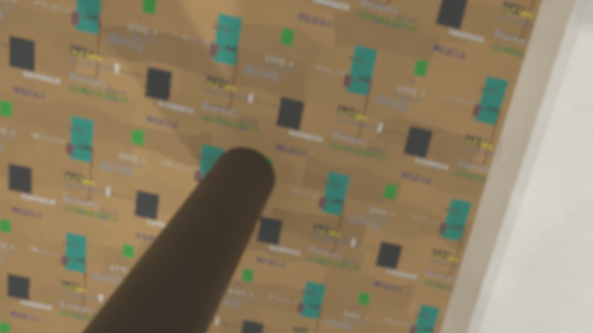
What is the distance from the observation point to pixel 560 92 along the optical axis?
12.3 cm

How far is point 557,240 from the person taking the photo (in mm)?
132

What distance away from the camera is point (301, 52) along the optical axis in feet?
2.961

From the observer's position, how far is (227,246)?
698mm
